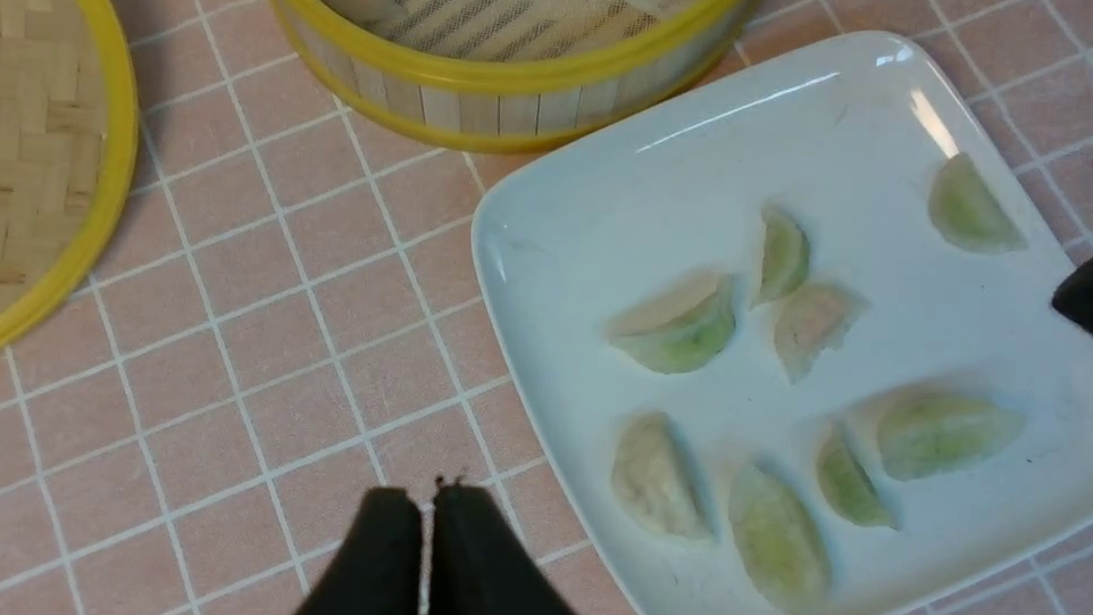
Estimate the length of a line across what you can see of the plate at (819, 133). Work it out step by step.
Real span ≈ 24.0 cm
Opposite edges: (692, 92), (928, 600)
Span in pixels = √((928 − 692)² + (600 − 92)²) = 560 px
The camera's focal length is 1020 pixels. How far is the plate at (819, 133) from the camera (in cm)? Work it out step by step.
Depth = focal length × real span / span in pixels = 1020 × 24.0 / 560 = 43.7 cm
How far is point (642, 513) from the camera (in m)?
0.437
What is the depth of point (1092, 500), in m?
0.417
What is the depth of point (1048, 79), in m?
0.489
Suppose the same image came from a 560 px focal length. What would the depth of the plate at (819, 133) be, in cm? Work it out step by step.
Depth = focal length × real span / span in pixels = 560 × 24.0 / 560 = 24.0 cm
